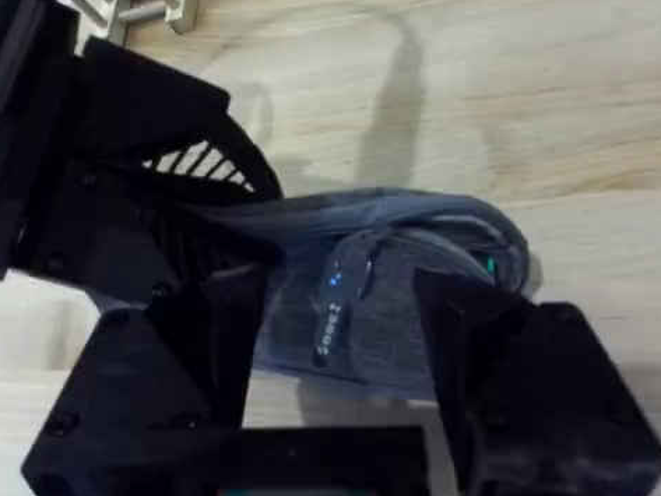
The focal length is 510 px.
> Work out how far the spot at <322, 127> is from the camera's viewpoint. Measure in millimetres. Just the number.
319
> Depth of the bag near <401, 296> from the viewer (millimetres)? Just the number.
224
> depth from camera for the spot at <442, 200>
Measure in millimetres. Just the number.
216
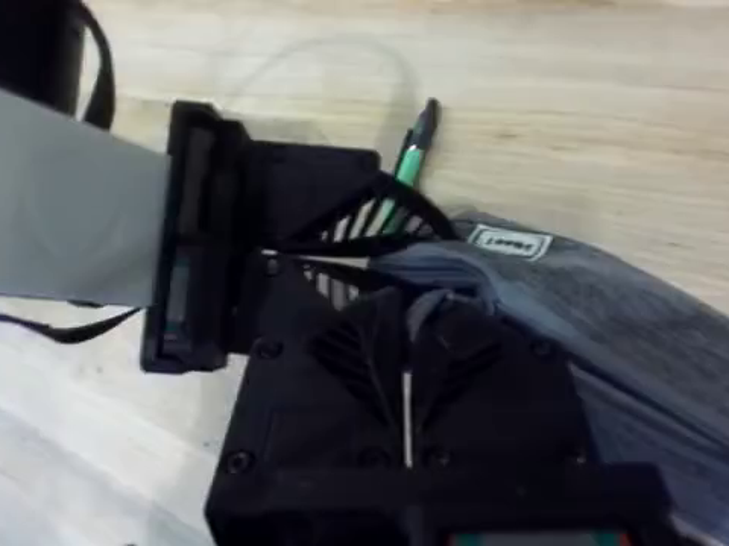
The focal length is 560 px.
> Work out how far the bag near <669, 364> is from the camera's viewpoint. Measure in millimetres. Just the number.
203
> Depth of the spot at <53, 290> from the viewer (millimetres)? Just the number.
171
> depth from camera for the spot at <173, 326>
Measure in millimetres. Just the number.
199
